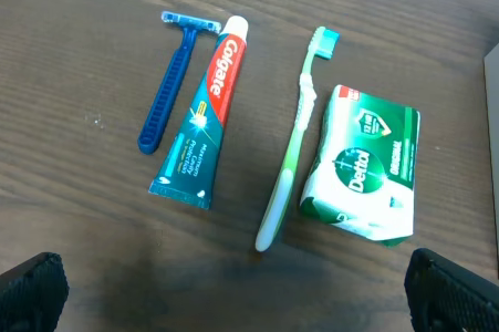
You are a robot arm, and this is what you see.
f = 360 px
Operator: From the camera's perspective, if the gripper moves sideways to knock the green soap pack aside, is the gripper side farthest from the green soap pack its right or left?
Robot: Left
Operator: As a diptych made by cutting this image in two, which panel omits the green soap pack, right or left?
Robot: Left
